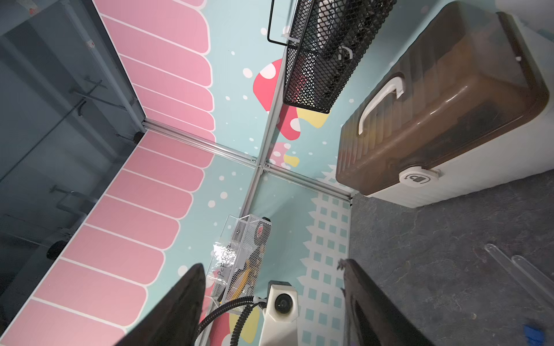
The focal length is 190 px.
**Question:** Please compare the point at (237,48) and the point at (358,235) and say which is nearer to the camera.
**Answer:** The point at (237,48) is nearer the lens.

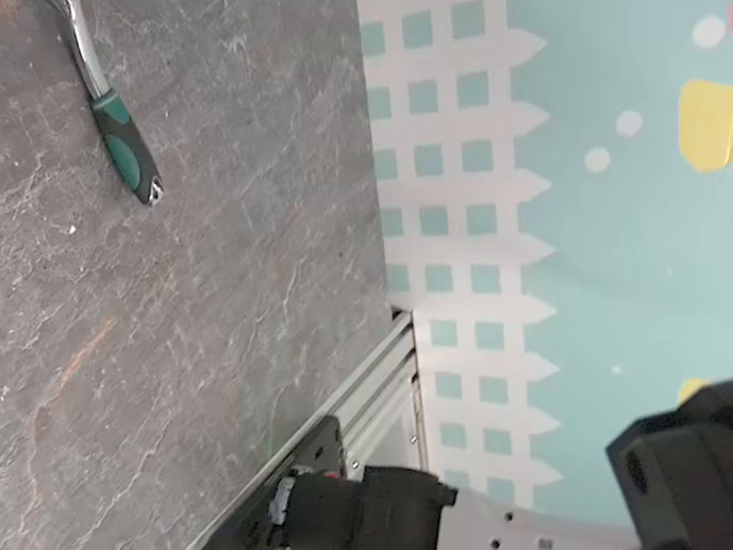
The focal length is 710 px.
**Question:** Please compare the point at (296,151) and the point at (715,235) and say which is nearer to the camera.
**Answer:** The point at (296,151) is nearer the lens.

